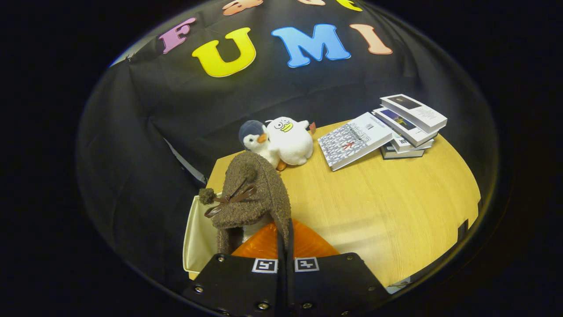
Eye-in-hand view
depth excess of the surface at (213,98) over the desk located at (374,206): 0.298 m
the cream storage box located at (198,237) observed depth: 0.264 m
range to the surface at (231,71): 0.537 m
